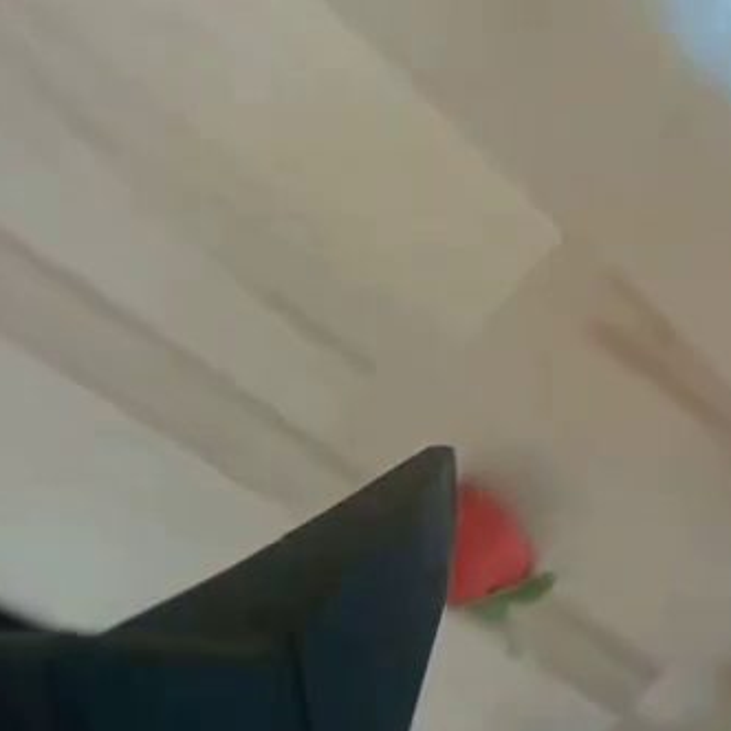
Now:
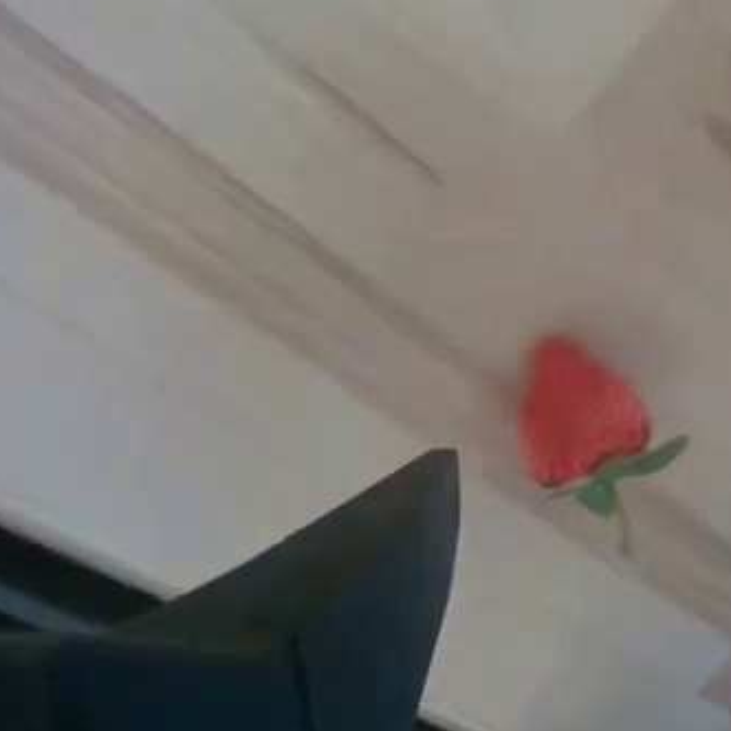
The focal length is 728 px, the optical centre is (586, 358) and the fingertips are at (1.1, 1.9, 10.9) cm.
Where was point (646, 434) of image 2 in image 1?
[535, 565]
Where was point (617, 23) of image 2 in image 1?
[516, 257]
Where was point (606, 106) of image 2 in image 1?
[507, 315]
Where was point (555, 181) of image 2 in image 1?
[467, 371]
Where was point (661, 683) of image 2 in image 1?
out of view
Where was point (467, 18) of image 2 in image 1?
[397, 257]
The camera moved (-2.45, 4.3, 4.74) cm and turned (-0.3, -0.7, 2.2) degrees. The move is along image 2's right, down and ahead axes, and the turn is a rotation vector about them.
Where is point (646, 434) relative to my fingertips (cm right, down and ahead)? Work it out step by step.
Same point in image 1: (535, 565)
Lens distortion: small
Corrected for the turn = (535, 565) rotated by (0.3, 0.7, -2.2) degrees = (552, 562)
Shift in y = 562 − 434 = 128 px
Pixels from centre = 562 − 358 = 204 px
Depth = (focal length × move down − pixels from centre × move ahead) / shift = (728 × 4.3 − 204 × 4.74) / 128 = (3130.4 − 966.96) / 128 = 2163.44 / 128 = 16.9 cm
Right of the camera = (x − centre x) × depth / focal length = (646 − 586) × 16.9 / 728 = 1.4 cm
Down from the camera = (y − centre y) × depth / focal length = (434 − 358) × 16.9 / 728 = 1.8 cm
From the fingertips = (right, down, depth) − fingertips = (1.4, 1.8, 16.9) − (1.1, 1.9, 10.9) = (0.3, -0.1, 6.0) cm
Between the fingers? no
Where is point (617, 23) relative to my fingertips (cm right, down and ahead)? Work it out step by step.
Same point in image 1: (516, 257)
Lens distortion: small
Corrected for the turn = (516, 257) rotated by (0.3, 0.7, -2.2) degrees = (521, 256)
Shift in y = 256 − 23 = 233 px
Pixels from centre = 256 − 358 = -102 px
Depth = (focal length × move down − pixels from centre × move ahead) / shift = (728 × 4.3 − (-102) × 4.74) / 233 = (3130.4 − (-483.48)) / 233 = 3613.88 / 233 = 15.5 cm
Right of the camera = (x − centre x) × depth / focal length = (617 − 586) × 15.5 / 728 = 0.7 cm
Down from the camera = (y − centre y) × depth / focal length = (23 − 358) × 15.5 / 728 = -7.1 cm
From the fingertips = (right, down, depth) − fingertips = (0.7, -7.1, 15.5) − (1.1, 1.9, 10.9) = (-0.4, -9.0, 4.6) cm
Between the fingers? no
